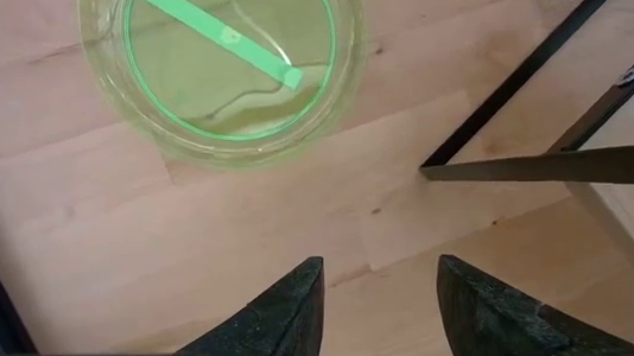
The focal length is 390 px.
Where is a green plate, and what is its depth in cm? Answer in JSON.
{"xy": [222, 63], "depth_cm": 23.0}
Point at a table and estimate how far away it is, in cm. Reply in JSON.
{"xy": [376, 312], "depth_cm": 26.4}
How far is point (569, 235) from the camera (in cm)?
27.8
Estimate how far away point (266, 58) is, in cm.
23.3
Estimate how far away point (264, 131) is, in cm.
23.8
